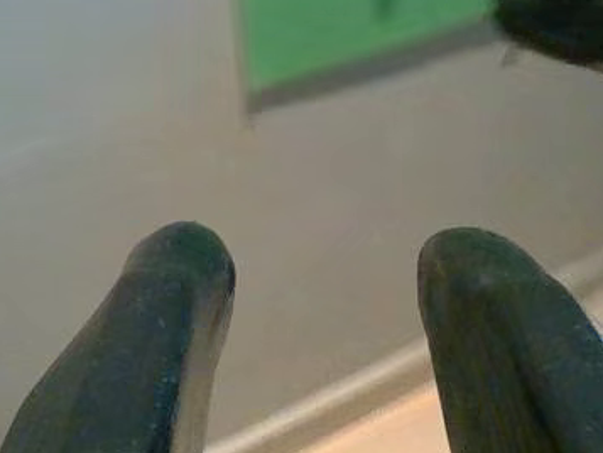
Of the spot at (338,92) and the spot at (149,245), the lower depth value goes to the spot at (149,245).
The spot at (362,87) sits 52.9 centimeters from the camera.
The depth at the spot at (363,27) is 48.2 centimeters.
The z-distance from the camera to the spot at (135,95) is 43.6 centimeters.
